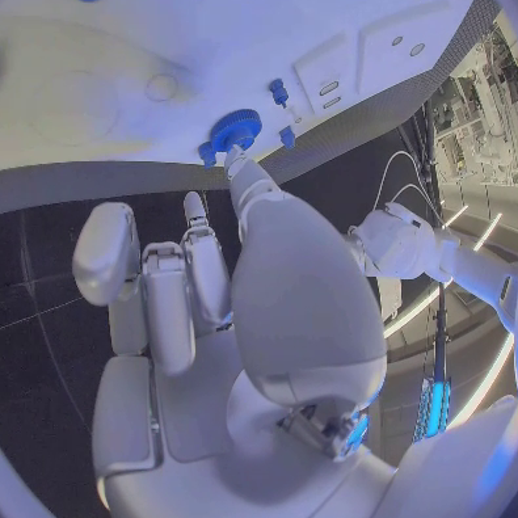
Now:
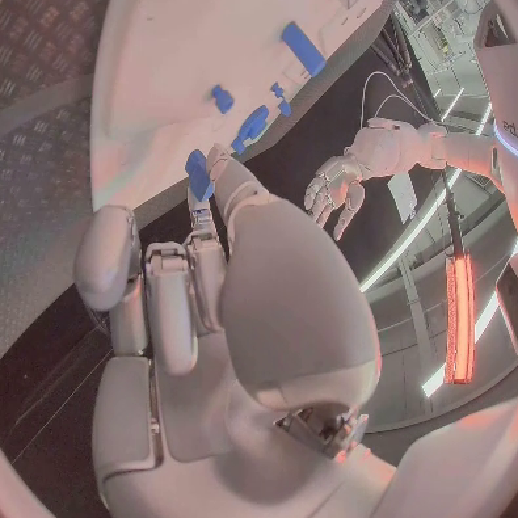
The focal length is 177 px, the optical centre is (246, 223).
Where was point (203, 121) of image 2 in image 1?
[124, 64]
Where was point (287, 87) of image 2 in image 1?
[297, 104]
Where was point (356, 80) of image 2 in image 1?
[373, 157]
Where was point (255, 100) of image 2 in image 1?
[239, 89]
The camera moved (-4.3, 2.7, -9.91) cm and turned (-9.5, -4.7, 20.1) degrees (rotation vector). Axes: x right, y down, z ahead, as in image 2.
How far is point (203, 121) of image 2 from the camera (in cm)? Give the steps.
Same point in image 1: (124, 64)
Lens distortion: too large to triangulate
Depth by eye ≈ 16.5 cm
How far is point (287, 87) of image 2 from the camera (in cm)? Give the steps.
Same point in image 1: (297, 104)
Lens distortion: too large to triangulate
Depth by eye ≈ 27.1 cm
